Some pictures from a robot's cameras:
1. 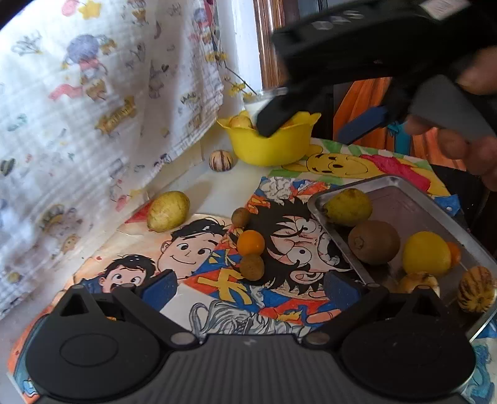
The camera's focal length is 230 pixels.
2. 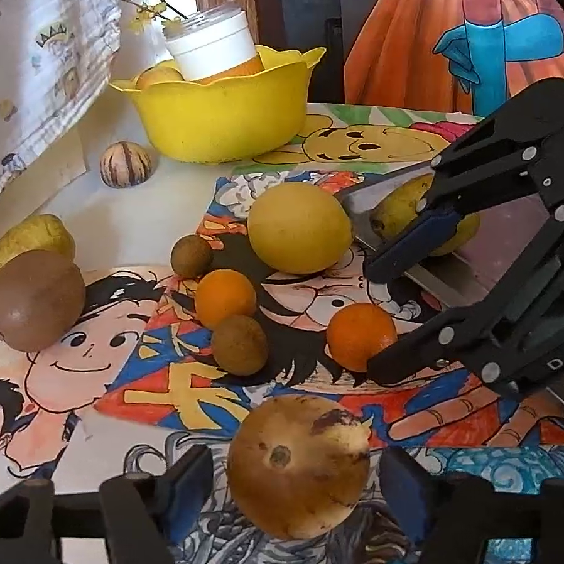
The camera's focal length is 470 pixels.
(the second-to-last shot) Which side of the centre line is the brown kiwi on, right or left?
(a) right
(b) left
(a)
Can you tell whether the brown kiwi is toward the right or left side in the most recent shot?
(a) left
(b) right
(a)
